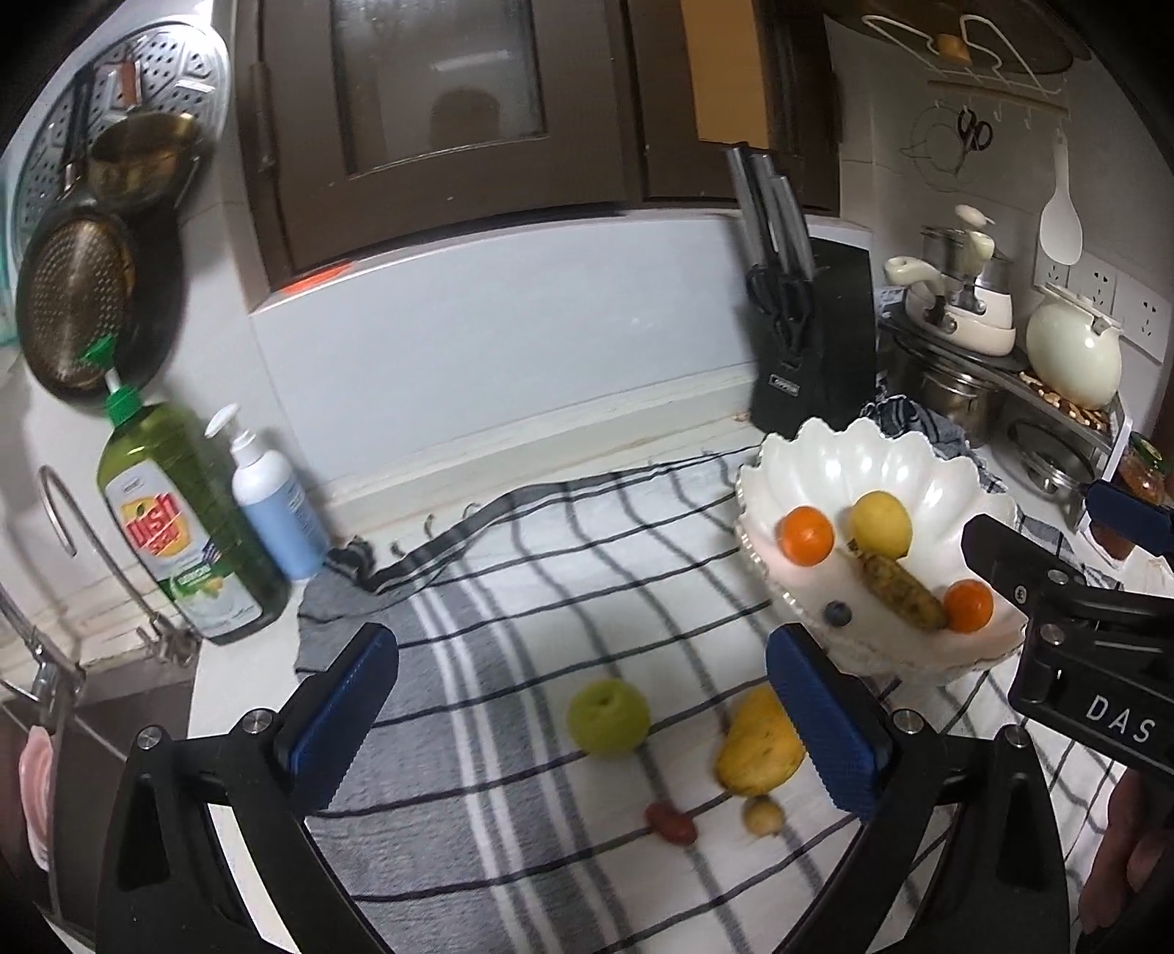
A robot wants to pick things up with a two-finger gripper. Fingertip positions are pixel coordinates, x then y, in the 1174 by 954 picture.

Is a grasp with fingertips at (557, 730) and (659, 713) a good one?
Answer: Yes

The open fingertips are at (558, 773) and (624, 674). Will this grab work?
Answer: Yes

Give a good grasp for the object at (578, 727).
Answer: [[553, 735], [665, 721]]

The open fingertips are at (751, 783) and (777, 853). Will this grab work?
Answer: Yes

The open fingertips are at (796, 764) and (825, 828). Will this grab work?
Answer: No

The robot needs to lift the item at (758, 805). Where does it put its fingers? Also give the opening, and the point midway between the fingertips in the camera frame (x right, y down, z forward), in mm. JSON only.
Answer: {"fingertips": [[740, 791], [784, 847]], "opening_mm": 47, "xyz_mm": [104, 183, 195]}

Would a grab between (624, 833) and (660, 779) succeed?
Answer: No

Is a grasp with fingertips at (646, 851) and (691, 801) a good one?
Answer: Yes

